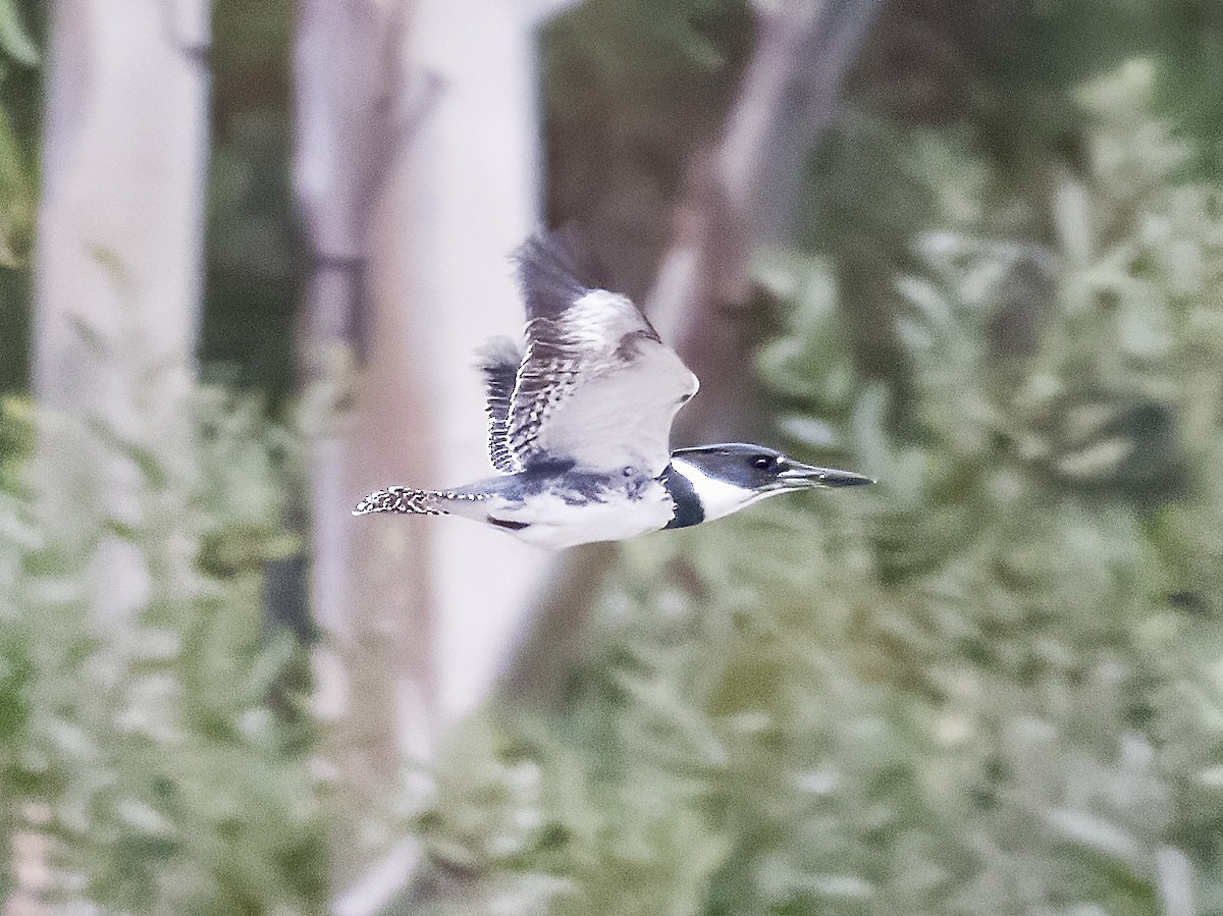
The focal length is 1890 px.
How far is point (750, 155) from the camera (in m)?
1.563
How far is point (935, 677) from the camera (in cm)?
154.7
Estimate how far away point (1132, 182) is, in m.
1.516
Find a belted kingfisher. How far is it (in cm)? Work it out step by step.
Pixel: (594, 425)
Endpoints: (484, 384), (862, 483)
Apparent size = sqrt((862 - 484)^2 + (483 - 384)^2) = 391 px
True size: about 23.5 cm
Distance from the camera = focal length * true size / apparent size = 1890 * 23.5 / 391 = 113.6 cm
